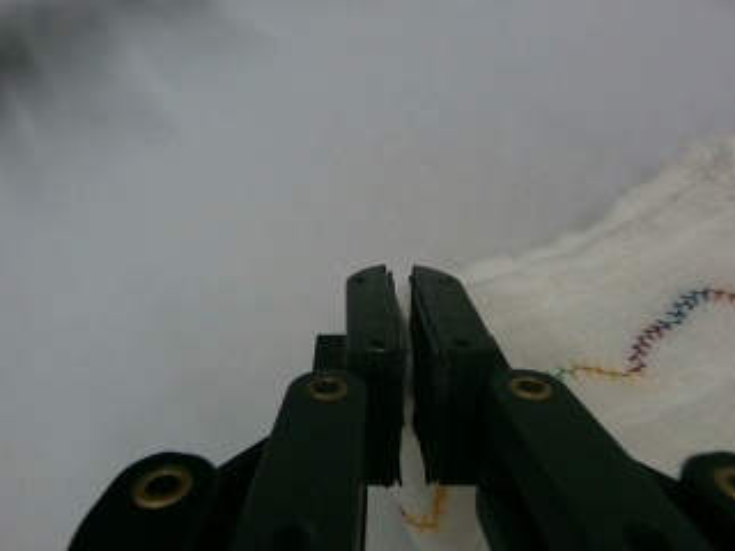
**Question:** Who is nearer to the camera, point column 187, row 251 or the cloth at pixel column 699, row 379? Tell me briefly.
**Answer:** The cloth at pixel column 699, row 379 is closest.

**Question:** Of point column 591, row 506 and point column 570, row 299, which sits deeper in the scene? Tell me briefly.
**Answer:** That's point column 570, row 299.

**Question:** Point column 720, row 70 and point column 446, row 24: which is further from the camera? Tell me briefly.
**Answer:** Point column 446, row 24 is the more distant one.

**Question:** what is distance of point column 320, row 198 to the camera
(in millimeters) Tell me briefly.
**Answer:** 173 millimeters or so.

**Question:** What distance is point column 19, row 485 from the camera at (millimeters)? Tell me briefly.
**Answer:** The depth is 141 millimeters.

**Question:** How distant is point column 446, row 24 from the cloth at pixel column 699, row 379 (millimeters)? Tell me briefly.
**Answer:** About 170 millimeters, straight-line.

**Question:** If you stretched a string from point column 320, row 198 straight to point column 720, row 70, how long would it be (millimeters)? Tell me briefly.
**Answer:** The distance is about 139 millimeters.

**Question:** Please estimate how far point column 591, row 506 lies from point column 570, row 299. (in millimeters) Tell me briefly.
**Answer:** Roughly 71 millimeters in a straight line.

